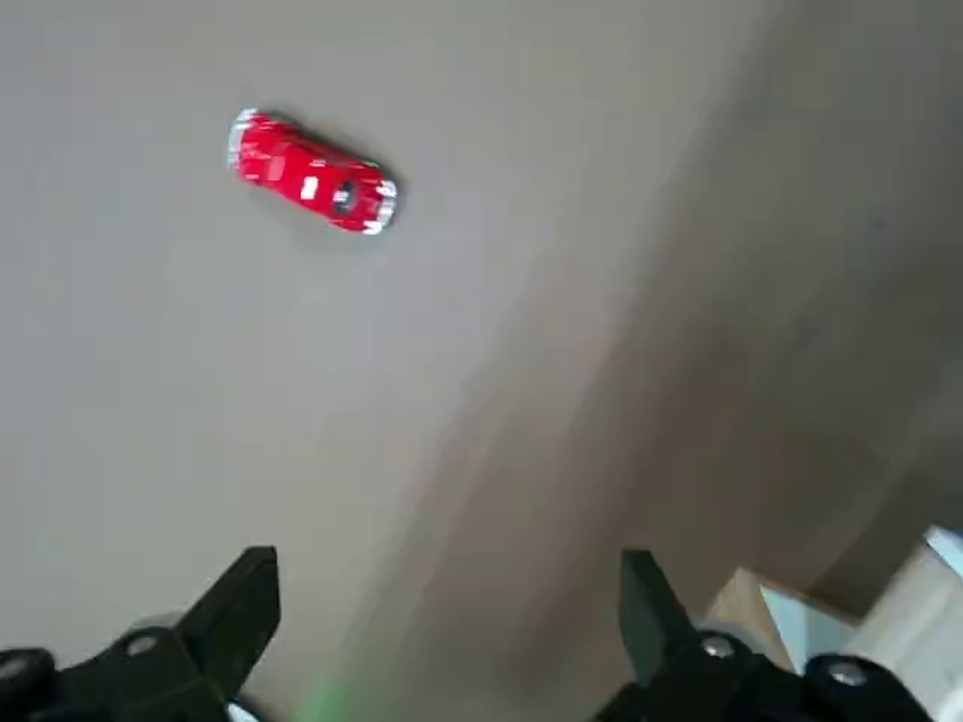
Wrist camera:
Input: Where does the red toy car at [315, 170] lie vertically with respect to the gripper's line of approach, according to the wrist camera (centimeters)?
Output: 14.9 centimeters up
Input: Estimate depth: the red toy car at [315, 170]. Answer in centimeters.
Output: 37.4 centimeters
Input: Is the red toy car at [315, 170] left or right of the robot hand?
Output: Left
